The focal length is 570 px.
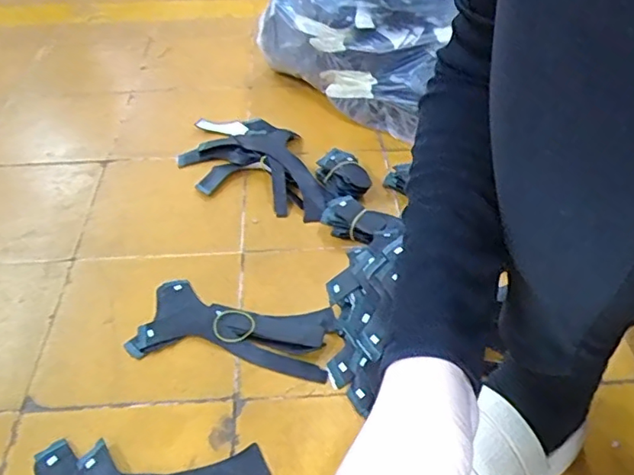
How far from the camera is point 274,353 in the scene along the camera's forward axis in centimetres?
58.1

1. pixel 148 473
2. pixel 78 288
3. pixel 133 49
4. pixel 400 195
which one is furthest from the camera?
pixel 133 49

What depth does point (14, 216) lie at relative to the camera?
763mm

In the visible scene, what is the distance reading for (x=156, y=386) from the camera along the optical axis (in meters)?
0.551

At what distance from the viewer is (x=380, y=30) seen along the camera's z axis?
30.68 inches

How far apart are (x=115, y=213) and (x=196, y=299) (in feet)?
0.688

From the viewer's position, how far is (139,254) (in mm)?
693

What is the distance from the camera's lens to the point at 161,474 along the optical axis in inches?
19.05

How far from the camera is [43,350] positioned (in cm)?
58.8

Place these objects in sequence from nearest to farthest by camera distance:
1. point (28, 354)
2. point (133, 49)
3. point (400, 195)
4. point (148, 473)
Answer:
point (148, 473) < point (28, 354) < point (400, 195) < point (133, 49)

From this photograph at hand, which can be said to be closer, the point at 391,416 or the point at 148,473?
the point at 391,416

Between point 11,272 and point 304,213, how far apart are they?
1.154 feet

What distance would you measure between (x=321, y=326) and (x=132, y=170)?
39.4 cm

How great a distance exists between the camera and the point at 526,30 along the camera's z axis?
250 millimetres

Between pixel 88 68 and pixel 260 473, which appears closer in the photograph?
pixel 260 473

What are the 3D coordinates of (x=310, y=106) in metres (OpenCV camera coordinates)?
(-0.011, -0.213, 0.933)

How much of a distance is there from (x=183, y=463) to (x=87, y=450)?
0.086m

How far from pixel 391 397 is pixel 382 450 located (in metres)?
0.025

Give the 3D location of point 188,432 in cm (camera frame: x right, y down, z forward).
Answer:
(-11.6, 17.6, 51.9)

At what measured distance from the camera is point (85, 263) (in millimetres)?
673

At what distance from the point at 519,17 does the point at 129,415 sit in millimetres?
463

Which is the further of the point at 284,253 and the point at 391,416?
the point at 284,253

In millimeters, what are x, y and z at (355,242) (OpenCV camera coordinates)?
(46, 6, 694)
